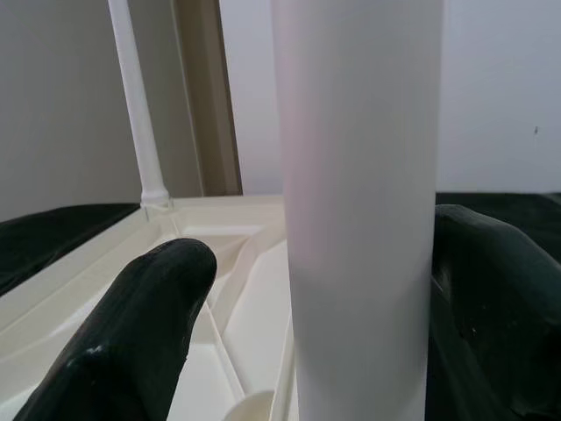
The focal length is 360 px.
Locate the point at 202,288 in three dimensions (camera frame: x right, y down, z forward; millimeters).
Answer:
(-19, 20, 85)

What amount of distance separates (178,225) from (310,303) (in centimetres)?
47.8

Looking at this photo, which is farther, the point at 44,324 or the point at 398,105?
the point at 44,324

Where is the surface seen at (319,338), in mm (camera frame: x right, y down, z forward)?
(9, 32, 85)

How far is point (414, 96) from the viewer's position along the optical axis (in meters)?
0.07

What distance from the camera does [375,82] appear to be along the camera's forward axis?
68mm

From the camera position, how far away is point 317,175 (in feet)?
0.24

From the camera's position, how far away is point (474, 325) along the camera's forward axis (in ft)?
0.23

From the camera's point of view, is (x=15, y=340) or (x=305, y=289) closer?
(x=305, y=289)

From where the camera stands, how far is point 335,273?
0.08m

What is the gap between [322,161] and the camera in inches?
2.87

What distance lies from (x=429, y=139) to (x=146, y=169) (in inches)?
21.01

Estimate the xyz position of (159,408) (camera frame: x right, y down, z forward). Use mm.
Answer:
(-23, 38, 66)

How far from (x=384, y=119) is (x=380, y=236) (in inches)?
0.92

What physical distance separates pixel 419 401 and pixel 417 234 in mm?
49

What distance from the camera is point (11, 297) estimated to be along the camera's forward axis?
0.32m

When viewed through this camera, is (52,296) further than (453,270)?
Yes

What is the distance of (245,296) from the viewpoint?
340 millimetres

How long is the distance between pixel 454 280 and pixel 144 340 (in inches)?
2.51

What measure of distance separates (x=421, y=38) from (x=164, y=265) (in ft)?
0.23

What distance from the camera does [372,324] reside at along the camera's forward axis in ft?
0.26
